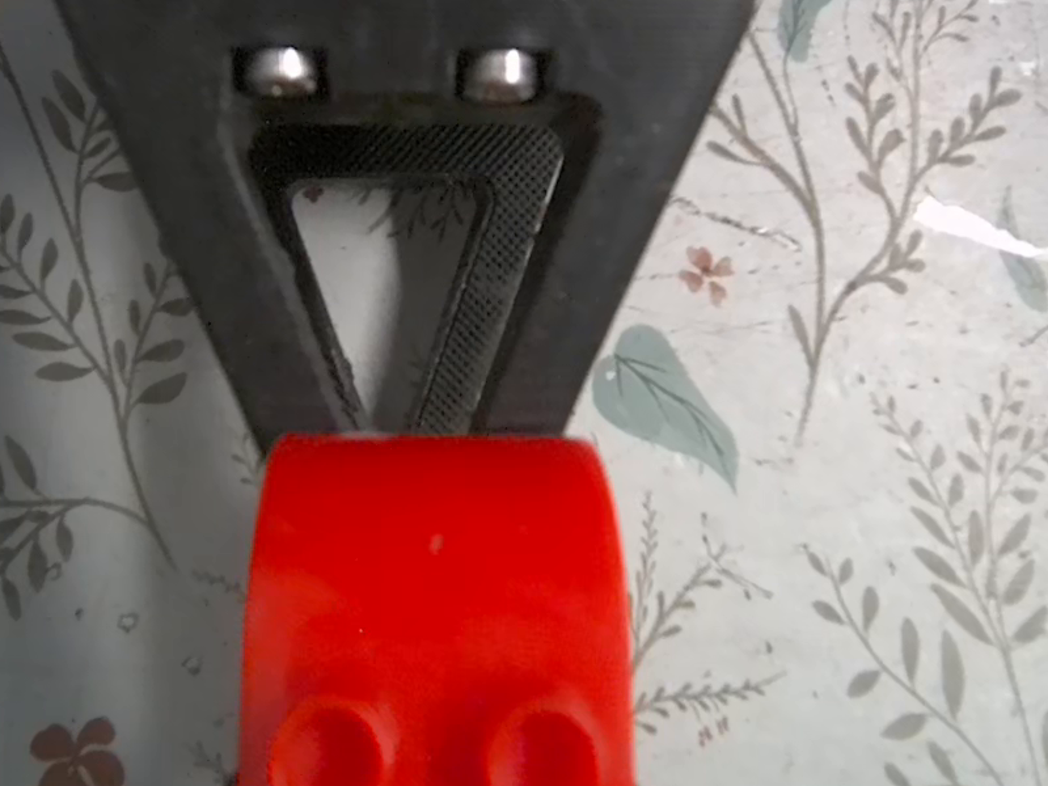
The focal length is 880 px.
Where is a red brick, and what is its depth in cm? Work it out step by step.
Location: (431, 616)
Endpoints: (239, 768), (634, 768)
Span in pixels = 634 - 239 = 395 px
Physical span ≈ 3.2 cm
Depth = focal length × physical span / span in pixels = 880 × 3.2 / 395 = 7.1 cm
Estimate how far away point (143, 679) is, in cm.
16.4
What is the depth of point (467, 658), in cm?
7.3
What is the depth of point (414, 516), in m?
0.078
